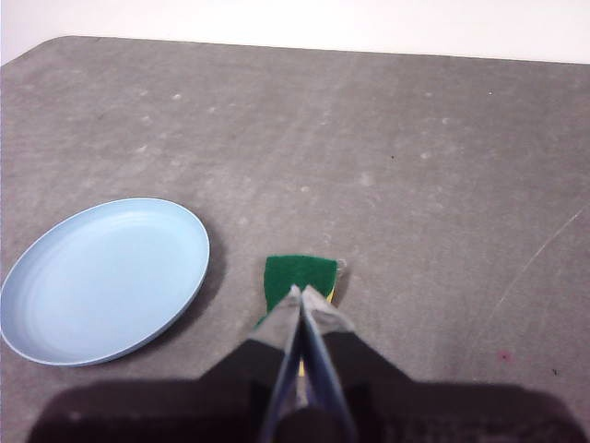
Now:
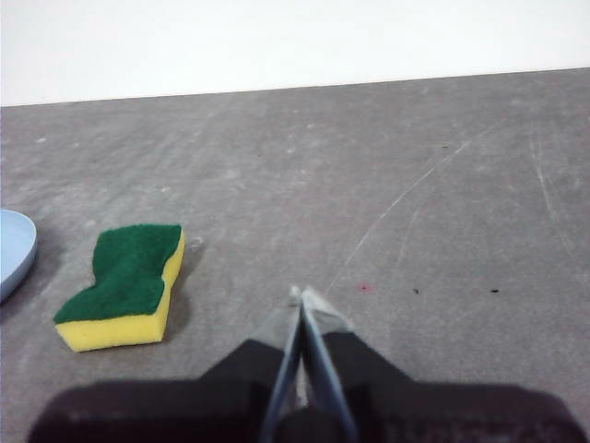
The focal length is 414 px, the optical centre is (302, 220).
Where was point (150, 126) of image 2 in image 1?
[279, 94]
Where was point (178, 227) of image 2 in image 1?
[334, 263]
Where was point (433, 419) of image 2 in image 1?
on the gripper
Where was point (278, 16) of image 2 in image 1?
out of view
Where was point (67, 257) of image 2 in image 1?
[230, 259]
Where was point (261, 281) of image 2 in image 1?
[406, 327]
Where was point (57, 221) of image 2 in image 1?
[213, 213]
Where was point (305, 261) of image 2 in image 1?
[446, 311]
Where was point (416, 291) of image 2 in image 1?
[554, 371]
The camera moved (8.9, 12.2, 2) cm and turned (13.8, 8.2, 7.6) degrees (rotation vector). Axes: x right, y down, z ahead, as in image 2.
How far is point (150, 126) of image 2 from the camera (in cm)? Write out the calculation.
Match in image 1: (279, 94)
Lens distortion: small
Corrected for the turn = (279, 94) rotated by (-13.8, -8.2, -7.6) degrees = (211, 204)
Parallax in y = 204 - 126 = 78 px
Pixels from centre = 204 - 220 = -16 px
Depth = (focal length × move down - pixels from centre × move ahead) / parallax = (414 × 12.2 - (-16) × 2) / 78 = (5050.8 - (-32)) / 78 = 5082.8 / 78 = 65.2 cm
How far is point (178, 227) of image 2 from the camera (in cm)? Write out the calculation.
Match in image 1: (334, 263)
Lens distortion: small
Corrected for the turn = (334, 263) rotated by (-13.8, -8.2, -7.6) degrees = (287, 367)
Parallax in y = 367 - 227 = 140 px
Pixels from centre = 367 - 220 = 147 px
Depth = (focal length × move down - pixels from centre × move ahead) / parallax = (414 × 12.2 - 147 × 2) / 140 = (5050.8 - 294) / 140 = 4756.8 / 140 = 34.0 cm
